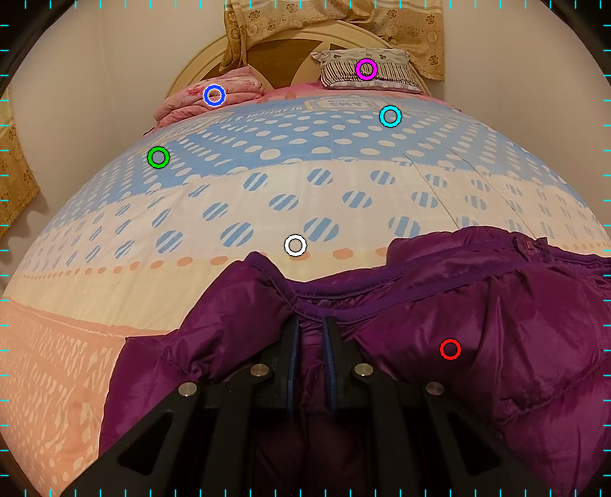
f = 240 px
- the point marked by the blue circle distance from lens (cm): 86.9
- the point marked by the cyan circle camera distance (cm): 47.4
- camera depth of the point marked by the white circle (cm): 18.2
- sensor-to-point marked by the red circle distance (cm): 8.4
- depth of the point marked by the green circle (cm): 44.8
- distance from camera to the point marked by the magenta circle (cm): 93.3
